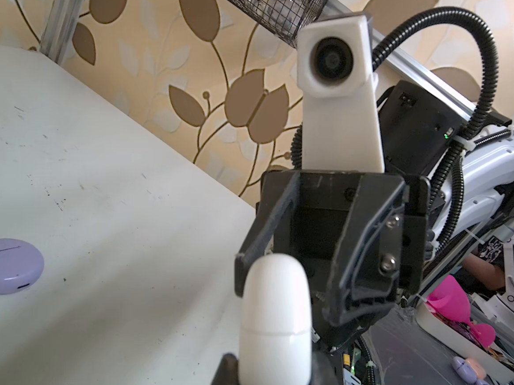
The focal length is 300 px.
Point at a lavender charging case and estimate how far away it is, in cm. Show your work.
Pixel: (2, 267)
Edge pixels: (3, 238), (3, 294)
Apparent span = 294 - 238 = 56 px
Physical span ≈ 4.5 cm
Distance = focal length × physical span / apparent span = 300 × 4.5 / 56 = 24.1 cm
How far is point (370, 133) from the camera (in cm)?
16.3
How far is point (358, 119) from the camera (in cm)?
16.2
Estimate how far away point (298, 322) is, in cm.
8.0
